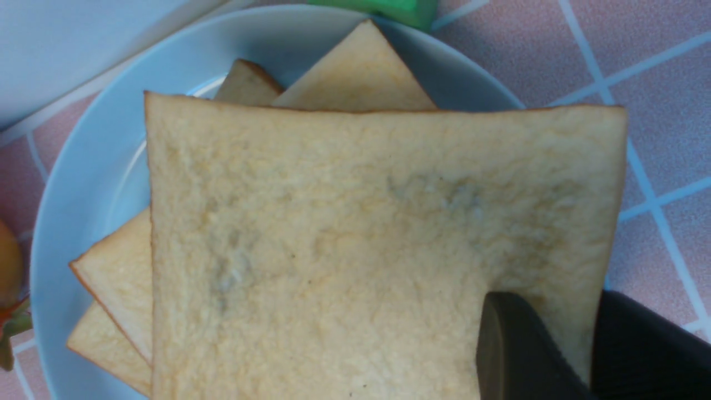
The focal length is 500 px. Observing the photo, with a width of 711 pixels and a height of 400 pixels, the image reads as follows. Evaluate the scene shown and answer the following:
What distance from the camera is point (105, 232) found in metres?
0.19

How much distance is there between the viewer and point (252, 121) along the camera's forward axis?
0.365ft

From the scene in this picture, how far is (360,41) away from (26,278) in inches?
6.72

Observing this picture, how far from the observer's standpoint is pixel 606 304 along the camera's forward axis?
0.358 feet

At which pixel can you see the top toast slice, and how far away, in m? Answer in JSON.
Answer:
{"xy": [333, 250], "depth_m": 0.113}

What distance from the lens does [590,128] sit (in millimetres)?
100

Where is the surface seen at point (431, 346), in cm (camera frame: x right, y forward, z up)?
(1.6, 10.9, -3.1)

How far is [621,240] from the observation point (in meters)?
0.17

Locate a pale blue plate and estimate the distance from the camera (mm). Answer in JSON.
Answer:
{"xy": [71, 194], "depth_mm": 178}

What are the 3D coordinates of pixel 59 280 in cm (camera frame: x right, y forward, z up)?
(-10.7, 18.0, -2.7)

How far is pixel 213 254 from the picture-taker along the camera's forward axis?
120 millimetres

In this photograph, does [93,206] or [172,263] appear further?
[93,206]

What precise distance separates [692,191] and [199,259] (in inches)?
6.10

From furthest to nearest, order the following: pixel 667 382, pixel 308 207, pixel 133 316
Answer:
pixel 133 316
pixel 308 207
pixel 667 382

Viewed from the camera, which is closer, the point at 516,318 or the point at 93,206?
the point at 516,318

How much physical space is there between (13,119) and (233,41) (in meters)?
0.11

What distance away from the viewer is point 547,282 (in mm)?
103

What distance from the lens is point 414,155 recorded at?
10.7cm
